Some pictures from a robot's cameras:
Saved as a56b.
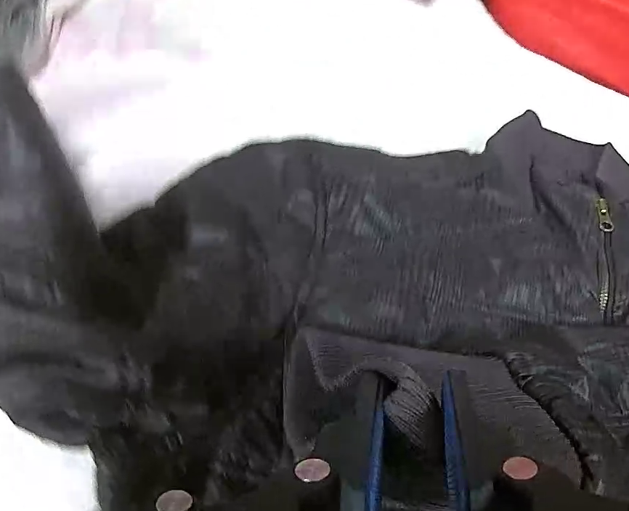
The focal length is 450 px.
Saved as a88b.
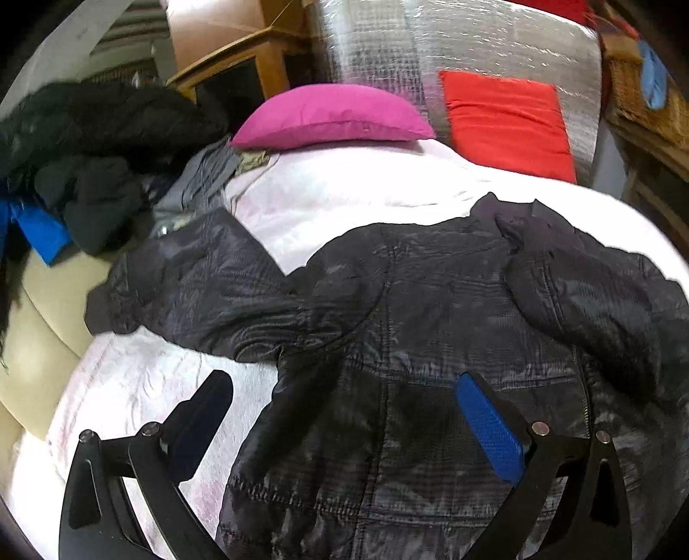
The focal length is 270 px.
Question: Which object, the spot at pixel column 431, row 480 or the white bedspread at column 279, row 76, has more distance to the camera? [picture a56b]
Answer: white bedspread at column 279, row 76

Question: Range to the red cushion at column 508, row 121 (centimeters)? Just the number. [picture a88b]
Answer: 50

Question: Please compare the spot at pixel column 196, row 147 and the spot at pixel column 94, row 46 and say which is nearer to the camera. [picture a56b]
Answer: spot at pixel column 196, row 147

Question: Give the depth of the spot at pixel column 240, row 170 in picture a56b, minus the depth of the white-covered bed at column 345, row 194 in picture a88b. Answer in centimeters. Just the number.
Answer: -21

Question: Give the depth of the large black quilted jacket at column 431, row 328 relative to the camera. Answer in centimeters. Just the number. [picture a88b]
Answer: 20

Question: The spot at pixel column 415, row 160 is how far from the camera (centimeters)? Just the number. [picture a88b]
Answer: 43

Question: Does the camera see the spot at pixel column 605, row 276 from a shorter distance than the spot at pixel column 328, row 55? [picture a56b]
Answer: yep

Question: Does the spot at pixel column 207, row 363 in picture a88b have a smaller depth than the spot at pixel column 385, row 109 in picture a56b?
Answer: yep

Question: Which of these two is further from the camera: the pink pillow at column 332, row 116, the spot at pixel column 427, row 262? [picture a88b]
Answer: pink pillow at column 332, row 116

